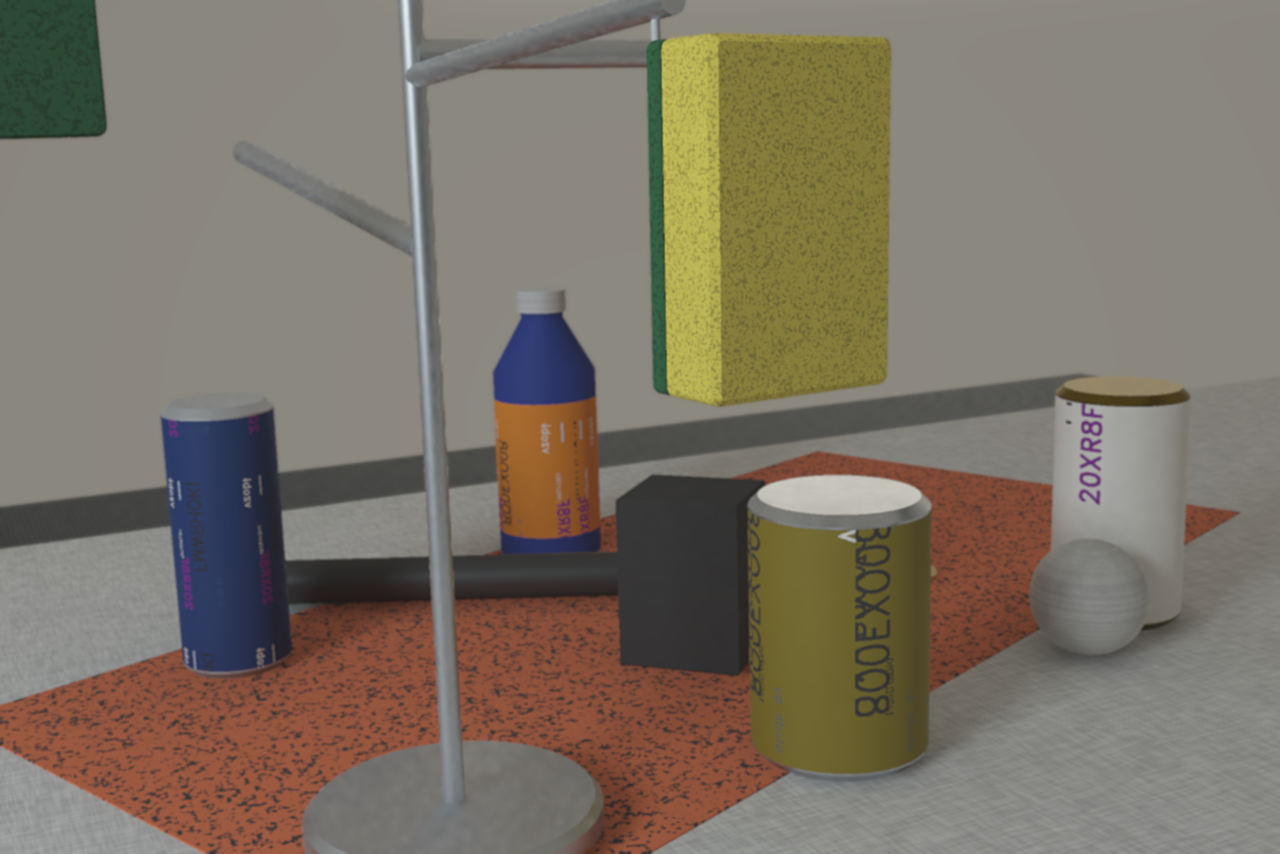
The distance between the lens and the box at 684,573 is 27.9 inches.
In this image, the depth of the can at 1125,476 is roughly 29.1 inches.
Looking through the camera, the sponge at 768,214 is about 15.0 inches away.
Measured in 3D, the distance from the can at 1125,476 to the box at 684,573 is 8.9 inches.
